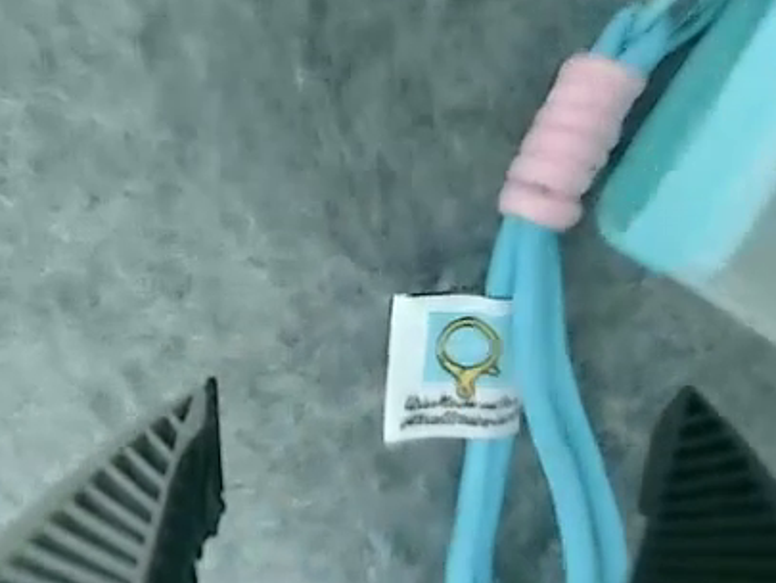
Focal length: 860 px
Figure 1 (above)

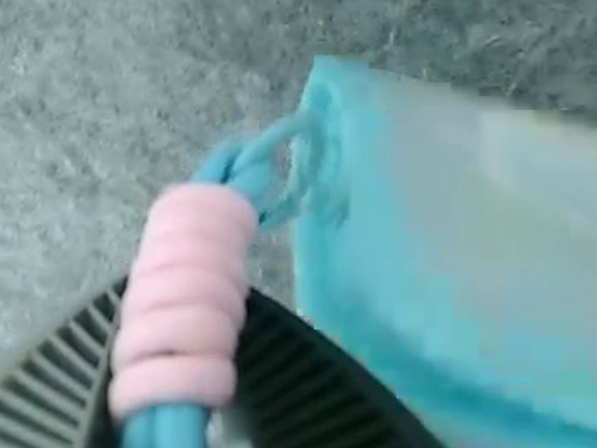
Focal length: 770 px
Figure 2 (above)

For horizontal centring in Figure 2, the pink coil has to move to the right.
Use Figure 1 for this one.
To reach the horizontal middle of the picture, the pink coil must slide left.
